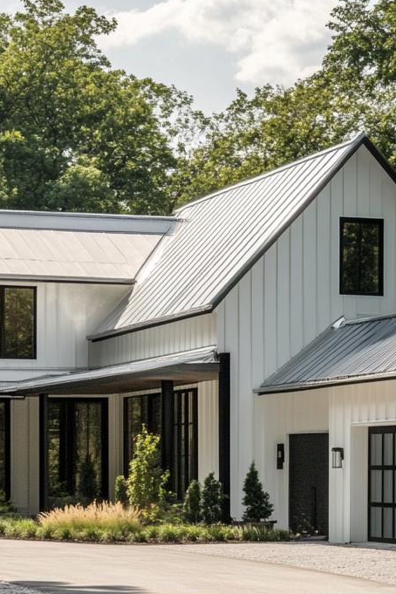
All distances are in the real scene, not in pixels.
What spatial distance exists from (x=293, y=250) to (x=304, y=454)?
4288 mm

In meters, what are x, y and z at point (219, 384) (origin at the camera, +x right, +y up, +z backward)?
(0.43, -1.74, -28.07)

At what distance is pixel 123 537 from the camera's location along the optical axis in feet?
79.9

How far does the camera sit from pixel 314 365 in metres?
27.1

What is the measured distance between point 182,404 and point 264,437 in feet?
9.97

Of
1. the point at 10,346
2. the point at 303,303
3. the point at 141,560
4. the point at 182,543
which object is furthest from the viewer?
the point at 10,346

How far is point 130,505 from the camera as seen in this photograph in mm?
26615

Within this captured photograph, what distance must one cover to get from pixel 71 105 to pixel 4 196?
5.96 metres

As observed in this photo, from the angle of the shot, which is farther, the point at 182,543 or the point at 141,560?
the point at 182,543

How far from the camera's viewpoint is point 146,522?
26.3 m

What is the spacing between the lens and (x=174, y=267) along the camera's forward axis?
33769 millimetres

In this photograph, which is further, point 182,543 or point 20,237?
point 20,237

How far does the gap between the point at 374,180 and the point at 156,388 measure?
22.3 ft

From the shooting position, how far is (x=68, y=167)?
5603cm

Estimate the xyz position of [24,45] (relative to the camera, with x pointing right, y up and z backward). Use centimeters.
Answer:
(-721, 1046, -5807)

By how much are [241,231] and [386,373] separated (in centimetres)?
847

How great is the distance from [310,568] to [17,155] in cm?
3783

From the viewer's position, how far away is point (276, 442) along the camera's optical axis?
92.9ft

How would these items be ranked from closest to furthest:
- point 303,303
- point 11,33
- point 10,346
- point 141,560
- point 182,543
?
point 141,560
point 182,543
point 303,303
point 10,346
point 11,33

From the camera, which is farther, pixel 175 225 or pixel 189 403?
pixel 175 225

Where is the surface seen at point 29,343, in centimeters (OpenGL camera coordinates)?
(-424, -116, -3524)

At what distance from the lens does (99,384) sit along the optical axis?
1146 inches

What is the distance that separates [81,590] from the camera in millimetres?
15768
